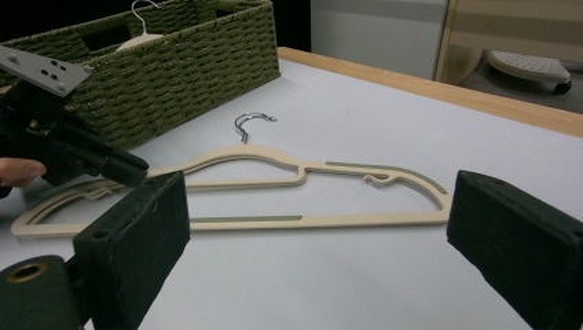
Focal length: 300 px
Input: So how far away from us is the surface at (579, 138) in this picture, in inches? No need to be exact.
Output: 13 inches.
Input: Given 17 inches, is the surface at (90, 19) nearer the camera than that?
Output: Nope.
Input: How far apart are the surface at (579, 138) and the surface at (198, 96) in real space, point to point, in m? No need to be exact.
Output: 0.47 metres.
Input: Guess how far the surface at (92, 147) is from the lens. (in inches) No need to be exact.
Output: 12 inches.
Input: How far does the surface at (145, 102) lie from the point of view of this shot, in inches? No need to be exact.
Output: 15 inches.
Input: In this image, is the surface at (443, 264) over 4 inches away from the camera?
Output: Yep.
